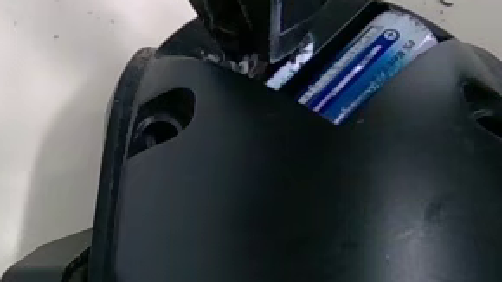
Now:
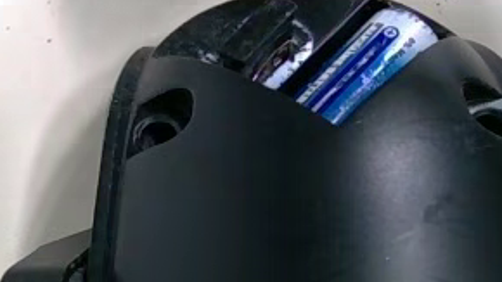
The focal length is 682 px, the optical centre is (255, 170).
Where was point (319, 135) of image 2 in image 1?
moved
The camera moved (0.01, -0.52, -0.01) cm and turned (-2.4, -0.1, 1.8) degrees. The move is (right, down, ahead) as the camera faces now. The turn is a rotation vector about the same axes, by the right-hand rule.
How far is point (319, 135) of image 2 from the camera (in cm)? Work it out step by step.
Same point in image 1: it moved, so can't triangulate
Depth ≈ 8.4 cm
